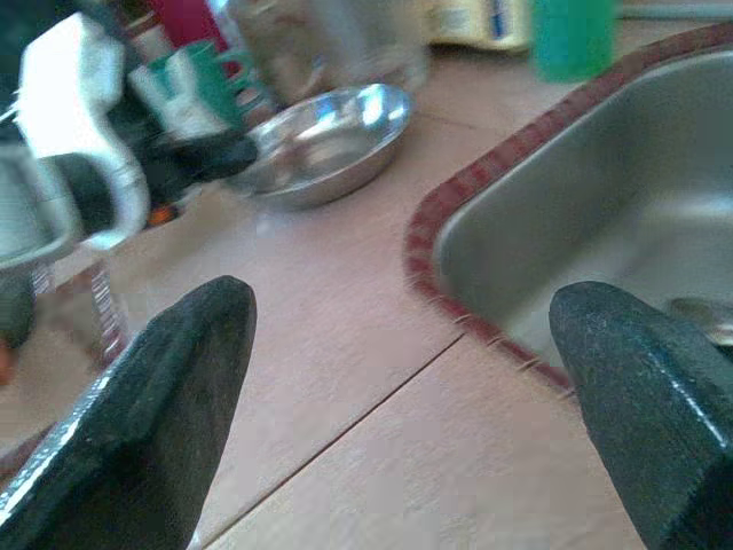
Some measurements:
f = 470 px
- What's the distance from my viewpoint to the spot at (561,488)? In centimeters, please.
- approximately 15.2 cm
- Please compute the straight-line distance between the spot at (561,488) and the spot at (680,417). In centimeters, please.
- approximately 10.7 cm
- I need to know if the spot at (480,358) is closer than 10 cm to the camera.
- no
